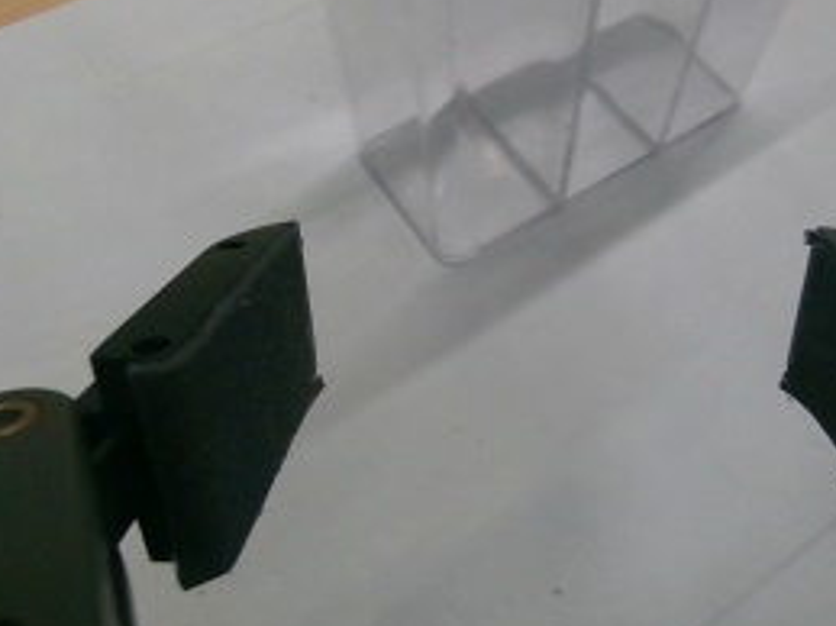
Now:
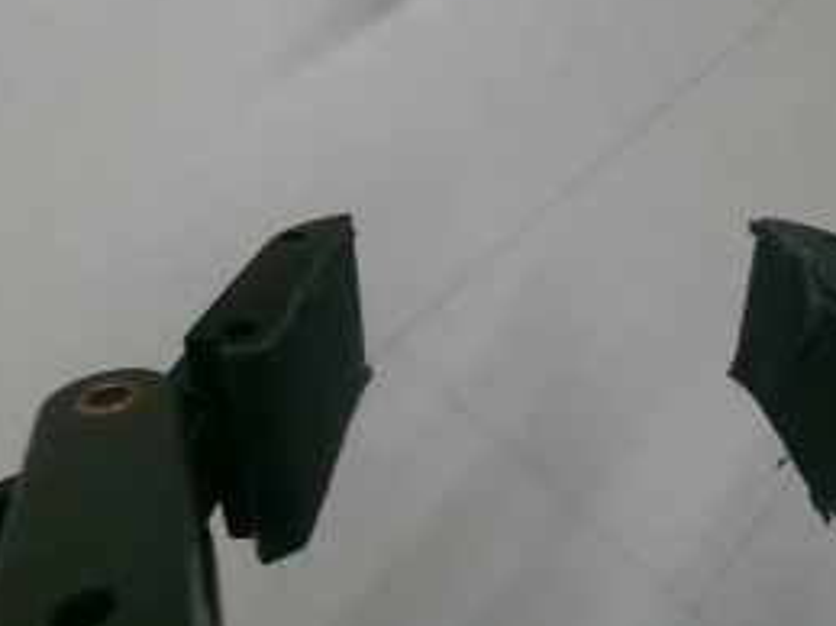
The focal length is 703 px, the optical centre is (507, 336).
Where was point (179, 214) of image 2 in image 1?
[636, 330]
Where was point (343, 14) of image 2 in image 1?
[775, 141]
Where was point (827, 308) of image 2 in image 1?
on the gripper
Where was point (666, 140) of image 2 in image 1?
out of view
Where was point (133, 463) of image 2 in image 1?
on the gripper
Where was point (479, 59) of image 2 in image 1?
out of view
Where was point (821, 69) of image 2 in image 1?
out of view
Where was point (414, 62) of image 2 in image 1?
out of view
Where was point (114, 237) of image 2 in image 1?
[579, 342]
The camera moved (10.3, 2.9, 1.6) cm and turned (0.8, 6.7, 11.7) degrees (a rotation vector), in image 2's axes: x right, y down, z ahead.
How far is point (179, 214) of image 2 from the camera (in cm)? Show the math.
In image 1: (636, 330)
Lens distortion: small
Corrected for the turn = (636, 330) rotated by (-0.8, -6.7, -11.7) degrees = (550, 322)
Parallax in x = 550 − 179 = 371 px
Pixels from centre = 550 − 507 = 43 px
Depth = (focal length × move right − pixels from centre × move ahead) ÷ parallax = (703 × 10.3 − 43 × 1.6) ÷ 371 = (7240.9 − 68.8) ÷ 371 = 7172.1 ÷ 371 = 19.3 cm
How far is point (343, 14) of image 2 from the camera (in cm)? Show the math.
In image 1: (775, 141)
Lens distortion: small
Corrected for the turn = (775, 141) rotated by (-0.8, -6.7, -11.7) degrees = (642, 118)
Parallax in x = 642 − 343 = 299 px
Pixels from centre = 642 − 507 = 135 px
Depth = (focal length × move right − pixels from centre × move ahead) ÷ parallax = (703 × 10.3 − 135 × 1.6) ÷ 299 = (7240.9 − 216) ÷ 299 = 7024.9 ÷ 299 = 23.5 cm
